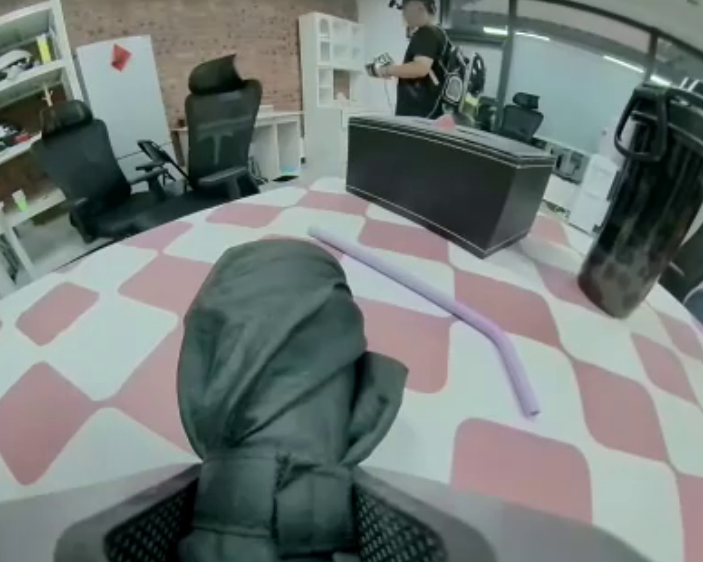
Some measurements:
Operator: Along the viewing direction, how far away is the surface at 46,223?
Robot: ~1499mm.
Operator: Determine whether the surface at 339,240 is located at a distance greater than 600mm from the camera. (yes/no)
Robot: No.
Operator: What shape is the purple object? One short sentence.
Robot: It is a long, thin tube with a bend near one end.
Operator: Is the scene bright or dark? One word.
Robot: Bright
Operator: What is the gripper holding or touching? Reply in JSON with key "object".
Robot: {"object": "dark folded fabric bundle, possibly an umbrella"}
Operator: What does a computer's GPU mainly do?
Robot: Renders graphics and runs parallel computations
